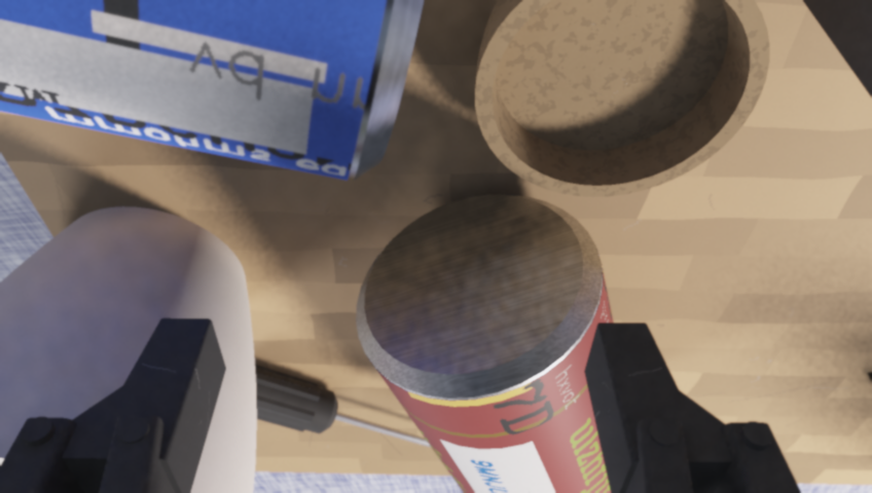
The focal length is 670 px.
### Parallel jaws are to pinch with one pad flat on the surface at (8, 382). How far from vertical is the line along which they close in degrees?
83

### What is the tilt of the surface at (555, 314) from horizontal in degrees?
90

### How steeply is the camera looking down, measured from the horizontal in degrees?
42

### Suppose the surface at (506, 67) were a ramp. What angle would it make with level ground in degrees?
0

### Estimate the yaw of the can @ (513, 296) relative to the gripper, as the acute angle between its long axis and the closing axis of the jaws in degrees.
71

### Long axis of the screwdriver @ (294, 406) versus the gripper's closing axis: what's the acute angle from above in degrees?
30

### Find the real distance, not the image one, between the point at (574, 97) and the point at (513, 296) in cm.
5

